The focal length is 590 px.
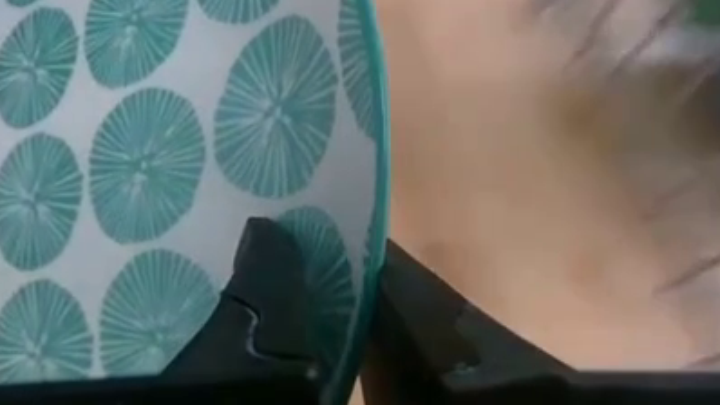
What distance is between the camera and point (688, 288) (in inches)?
9.66

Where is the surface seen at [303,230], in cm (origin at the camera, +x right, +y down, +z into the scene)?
(-1.0, 0.5, 10.1)

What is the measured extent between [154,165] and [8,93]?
2.19 inches

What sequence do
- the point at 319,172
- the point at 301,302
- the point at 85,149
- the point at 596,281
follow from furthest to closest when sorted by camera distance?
the point at 596,281 > the point at 85,149 > the point at 319,172 > the point at 301,302

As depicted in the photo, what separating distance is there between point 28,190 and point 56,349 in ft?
0.13

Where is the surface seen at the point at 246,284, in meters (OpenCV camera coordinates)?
(-0.015, 0.011, 0.080)

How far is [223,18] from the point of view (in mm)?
118

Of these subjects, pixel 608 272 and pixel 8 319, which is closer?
pixel 8 319

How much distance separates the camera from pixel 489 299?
22.2 centimetres

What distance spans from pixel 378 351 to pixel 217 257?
0.05m

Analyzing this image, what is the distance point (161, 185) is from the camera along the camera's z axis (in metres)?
0.12

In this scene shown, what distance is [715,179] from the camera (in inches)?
10.77

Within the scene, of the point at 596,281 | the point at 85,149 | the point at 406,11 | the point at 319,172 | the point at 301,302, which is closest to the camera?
the point at 301,302

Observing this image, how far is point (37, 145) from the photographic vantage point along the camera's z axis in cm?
14.1

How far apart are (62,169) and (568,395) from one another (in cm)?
13.2

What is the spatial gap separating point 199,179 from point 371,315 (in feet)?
0.18

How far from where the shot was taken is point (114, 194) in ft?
0.43

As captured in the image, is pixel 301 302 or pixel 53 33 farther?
pixel 53 33

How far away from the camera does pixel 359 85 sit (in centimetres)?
9.5

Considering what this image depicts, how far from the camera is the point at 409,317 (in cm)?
7.4

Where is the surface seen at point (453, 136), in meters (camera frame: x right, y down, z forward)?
(0.038, -0.028, 0.249)

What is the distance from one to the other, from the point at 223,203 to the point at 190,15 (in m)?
0.04

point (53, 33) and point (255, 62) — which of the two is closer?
point (255, 62)
